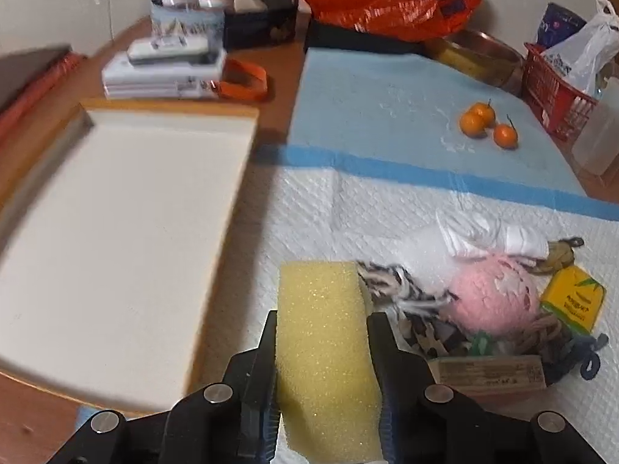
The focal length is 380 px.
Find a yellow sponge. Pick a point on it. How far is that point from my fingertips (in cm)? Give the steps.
Where the fingertips would meet: at (324, 333), depth: about 13.1 cm
Yellow sponge: at (324, 355), depth: about 9.2 cm
Ahead = object depth - fingertip depth = 9.2 - 13.1 = -3.9 cm
Right of the fingertips: about 0.0 cm
Down from the fingertips: about -0.4 cm
Total distance = sqrt(ahead^2 + right^2 + down^2) = sqrt((-3.9)^2 + 0.0^2 + (-0.4)^2) = 3.9 cm
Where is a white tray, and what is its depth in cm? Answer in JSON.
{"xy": [98, 252], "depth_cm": 24.7}
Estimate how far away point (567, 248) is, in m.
0.278
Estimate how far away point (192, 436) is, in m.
0.062
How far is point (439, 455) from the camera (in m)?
0.062
